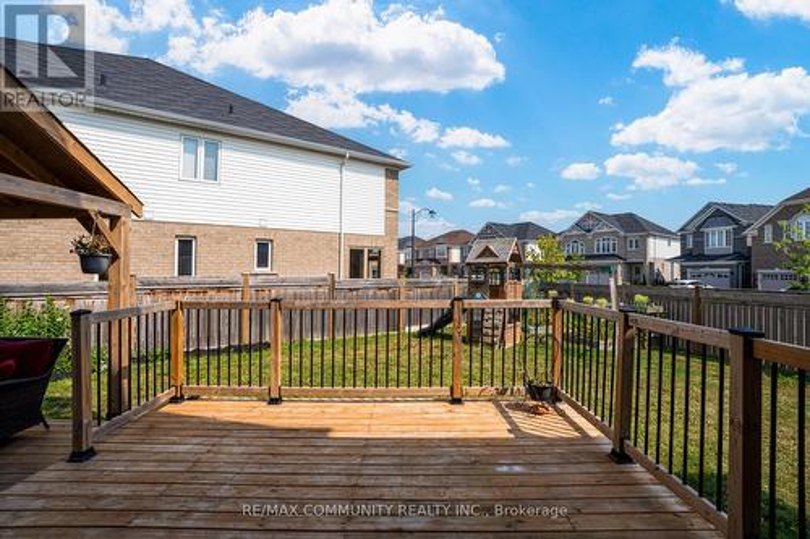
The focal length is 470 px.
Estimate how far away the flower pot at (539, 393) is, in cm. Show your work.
Opposite edges: (526, 390), (556, 393)
Real span ≈ 33.0 cm
Apparent span = sqrt((556 - 526)^2 + (393 - 390)^2) = 30 px
Depth = focal length * real span / apparent span = 470 * 33.0 / 30 = 517.0 cm
